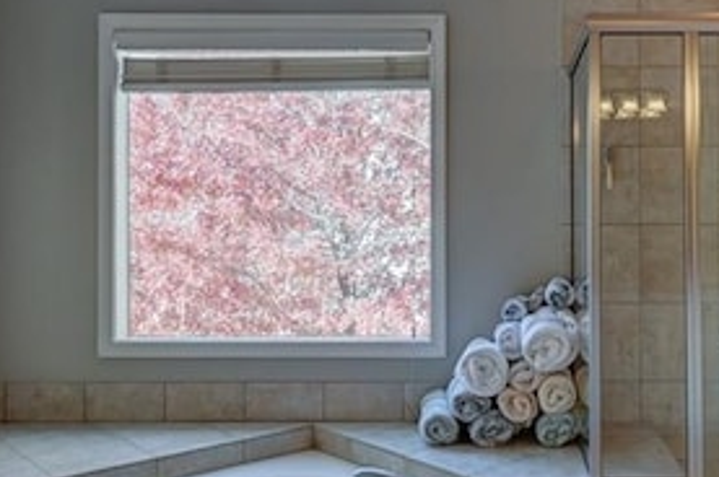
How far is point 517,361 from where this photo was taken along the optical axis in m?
2.57

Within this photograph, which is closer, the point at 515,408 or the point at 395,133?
the point at 515,408

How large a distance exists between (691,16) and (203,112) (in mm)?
1829

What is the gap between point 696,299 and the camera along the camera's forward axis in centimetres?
219

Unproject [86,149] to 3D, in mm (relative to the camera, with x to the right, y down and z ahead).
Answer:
(-1016, -322, 3169)

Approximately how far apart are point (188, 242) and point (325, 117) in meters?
0.72

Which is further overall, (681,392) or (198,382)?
(198,382)

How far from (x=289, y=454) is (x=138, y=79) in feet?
5.02

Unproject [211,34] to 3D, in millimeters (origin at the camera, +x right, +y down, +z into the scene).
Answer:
(-539, -751, 3143)

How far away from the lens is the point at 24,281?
3.15 m

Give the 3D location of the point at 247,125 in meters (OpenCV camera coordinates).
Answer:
(-0.41, -0.42, 3.16)

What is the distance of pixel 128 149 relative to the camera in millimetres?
3205

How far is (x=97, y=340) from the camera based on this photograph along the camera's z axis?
3094 mm

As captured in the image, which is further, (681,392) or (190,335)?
(190,335)

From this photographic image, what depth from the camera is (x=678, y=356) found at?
2340mm

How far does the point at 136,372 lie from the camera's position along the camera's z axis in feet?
10.1

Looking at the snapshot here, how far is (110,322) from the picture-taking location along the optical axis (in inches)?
122

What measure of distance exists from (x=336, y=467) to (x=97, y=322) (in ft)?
3.67

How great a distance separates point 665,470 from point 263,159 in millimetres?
1872

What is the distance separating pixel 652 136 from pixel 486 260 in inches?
29.9

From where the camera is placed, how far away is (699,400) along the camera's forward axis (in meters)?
2.22
